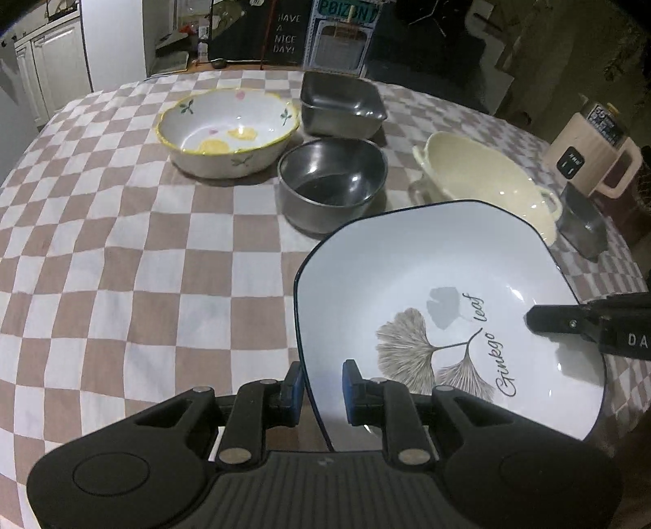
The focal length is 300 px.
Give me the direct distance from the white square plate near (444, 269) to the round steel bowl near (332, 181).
15cm.
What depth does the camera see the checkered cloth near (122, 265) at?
21cm.
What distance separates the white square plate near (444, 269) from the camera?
20cm.
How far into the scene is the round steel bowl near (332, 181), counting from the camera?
28cm.
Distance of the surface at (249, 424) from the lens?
7cm.
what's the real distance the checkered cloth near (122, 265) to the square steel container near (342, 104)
37cm.
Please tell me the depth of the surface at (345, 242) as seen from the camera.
18cm.
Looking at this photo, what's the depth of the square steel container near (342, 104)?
39cm.
